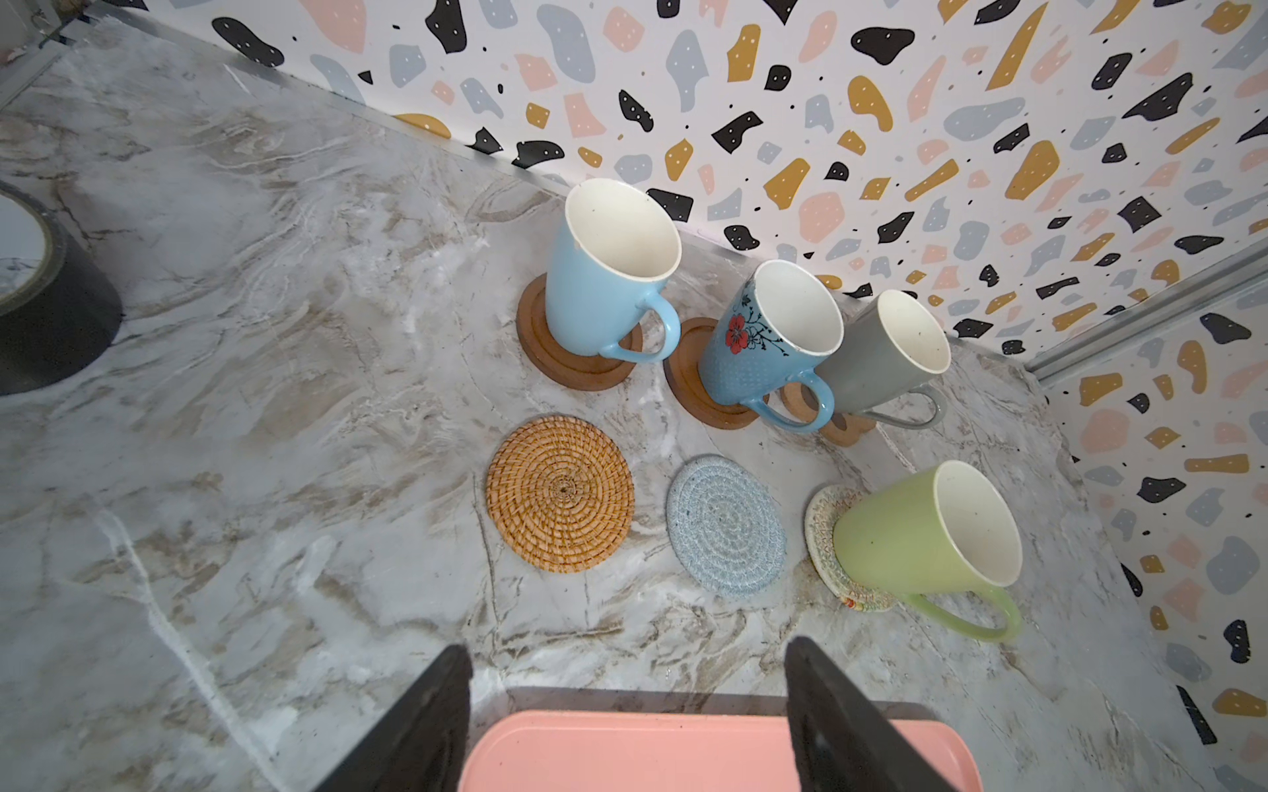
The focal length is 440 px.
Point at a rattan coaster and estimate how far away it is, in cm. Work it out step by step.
Pixel: (557, 485)
Endpoints: (523, 426), (598, 563)
Apparent size = sqrt((598 - 523)^2 + (563 - 426)^2) = 156 px
Physical size: about 10.6 cm
Depth = focal length * physical size / apparent size = 440 * 10.6 / 156 = 29.9 cm
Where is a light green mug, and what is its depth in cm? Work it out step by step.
Pixel: (931, 537)
Endpoints: (912, 608), (980, 472)
Apparent size = sqrt((980 - 912)^2 + (608 - 472)^2) = 152 px
Physical size: about 11.4 cm
Depth = focal length * physical size / apparent size = 440 * 11.4 / 152 = 33.0 cm
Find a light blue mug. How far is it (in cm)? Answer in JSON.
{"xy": [618, 245], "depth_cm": 33.5}
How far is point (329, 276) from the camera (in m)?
0.321
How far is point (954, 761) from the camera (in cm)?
34.5
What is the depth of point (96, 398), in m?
0.244
